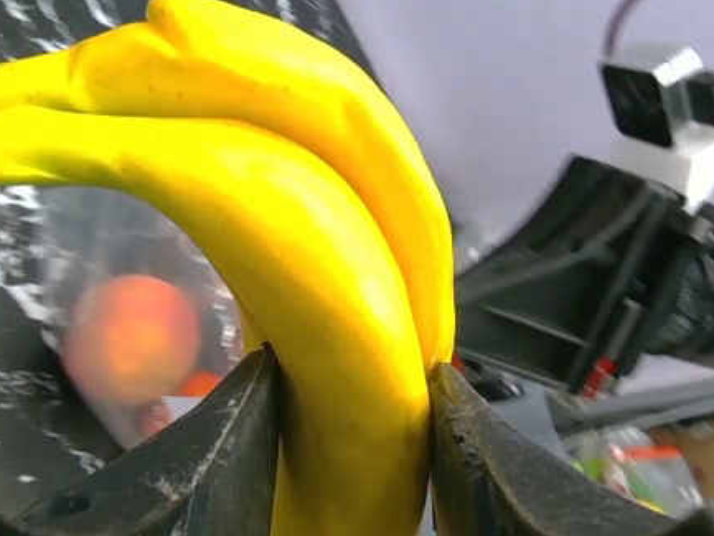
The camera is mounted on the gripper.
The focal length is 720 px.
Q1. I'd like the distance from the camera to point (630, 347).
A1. 313 mm

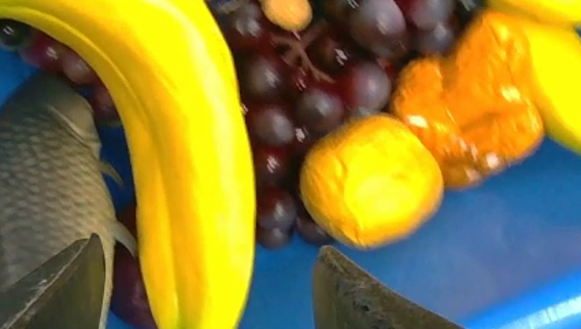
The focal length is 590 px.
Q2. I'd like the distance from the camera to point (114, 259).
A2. 253 mm

